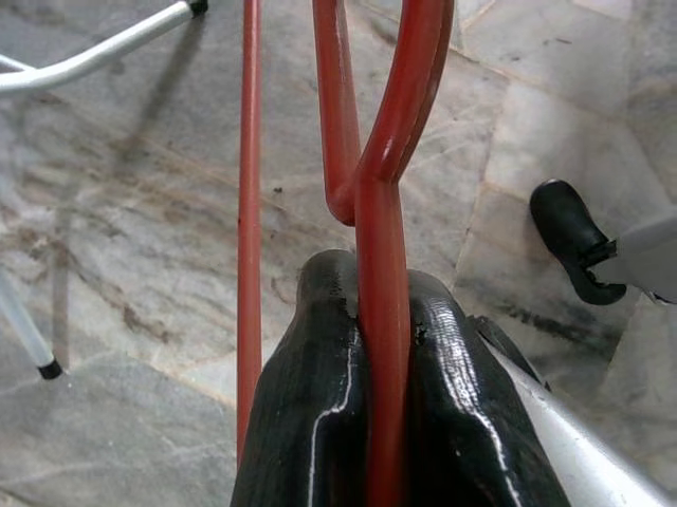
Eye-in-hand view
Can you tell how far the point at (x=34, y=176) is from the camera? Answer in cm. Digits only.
64.4

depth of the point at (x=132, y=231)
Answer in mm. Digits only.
646

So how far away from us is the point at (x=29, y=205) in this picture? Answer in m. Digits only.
0.648

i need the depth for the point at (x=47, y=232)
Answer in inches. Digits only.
25.6

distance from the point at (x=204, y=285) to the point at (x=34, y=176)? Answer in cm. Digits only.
31.0

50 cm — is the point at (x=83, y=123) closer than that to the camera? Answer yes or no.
no

